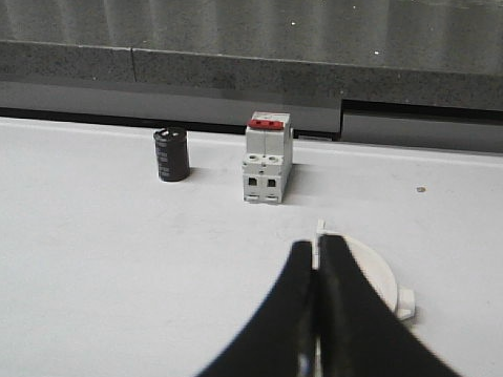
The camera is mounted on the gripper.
In camera coordinates, the cylinder has a depth of 49.2 centimetres.
The span of the cylinder along its longest direction is 5.3 centimetres.
